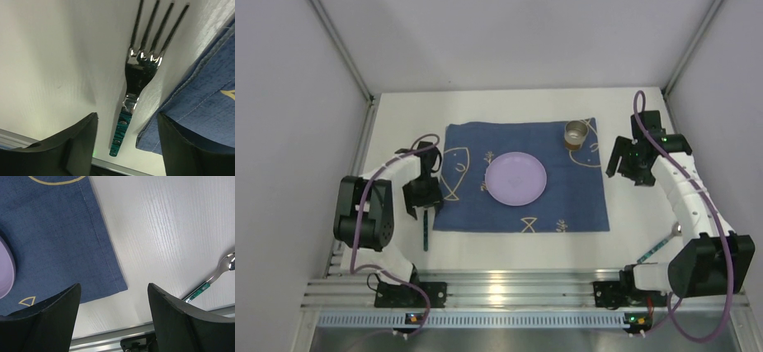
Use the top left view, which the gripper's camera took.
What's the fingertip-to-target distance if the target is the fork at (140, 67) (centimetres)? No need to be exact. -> 6 centimetres
